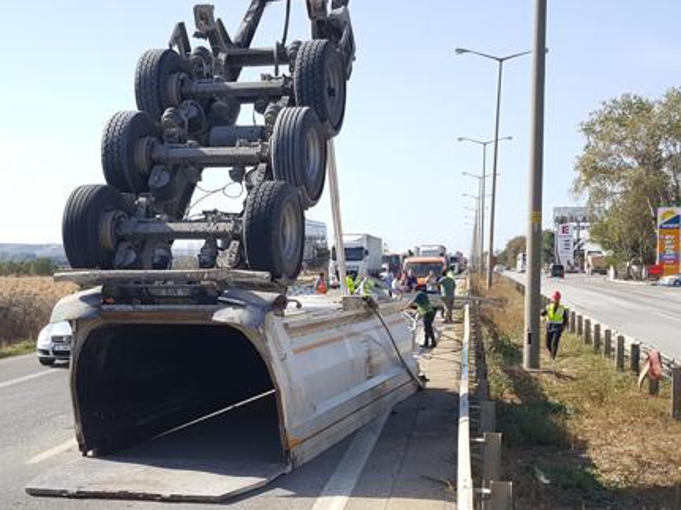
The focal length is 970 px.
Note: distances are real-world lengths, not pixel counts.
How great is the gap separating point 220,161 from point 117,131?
1.07 metres

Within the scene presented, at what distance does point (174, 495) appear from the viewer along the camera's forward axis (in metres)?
7.56

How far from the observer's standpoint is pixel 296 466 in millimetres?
8407

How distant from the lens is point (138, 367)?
10042mm

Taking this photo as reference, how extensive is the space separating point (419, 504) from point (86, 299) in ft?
11.0

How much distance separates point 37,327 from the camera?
25.0 metres

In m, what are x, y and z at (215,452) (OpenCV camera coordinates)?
(-1.19, 1.88, 9.26)

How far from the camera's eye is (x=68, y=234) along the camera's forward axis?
8783mm

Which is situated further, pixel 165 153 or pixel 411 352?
pixel 411 352

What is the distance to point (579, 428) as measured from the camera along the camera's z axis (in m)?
11.6

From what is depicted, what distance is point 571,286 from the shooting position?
73658 mm

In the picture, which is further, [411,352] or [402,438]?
[411,352]

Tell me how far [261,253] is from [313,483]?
6.60 feet

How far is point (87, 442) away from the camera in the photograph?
8.90 m

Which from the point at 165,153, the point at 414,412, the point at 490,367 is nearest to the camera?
the point at 165,153

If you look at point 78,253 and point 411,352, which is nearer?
point 78,253

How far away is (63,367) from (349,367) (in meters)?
8.54

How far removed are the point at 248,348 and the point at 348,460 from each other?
11.8 feet

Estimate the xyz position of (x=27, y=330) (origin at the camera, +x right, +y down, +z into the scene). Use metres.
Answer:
(-7.98, 1.94, 24.44)

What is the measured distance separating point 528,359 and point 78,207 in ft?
32.7

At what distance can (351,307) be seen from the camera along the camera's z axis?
1090 cm

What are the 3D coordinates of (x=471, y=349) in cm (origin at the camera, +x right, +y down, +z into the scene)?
(224, 162, 1680)

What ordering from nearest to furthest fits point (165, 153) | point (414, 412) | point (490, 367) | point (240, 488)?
point (240, 488) < point (165, 153) < point (414, 412) < point (490, 367)
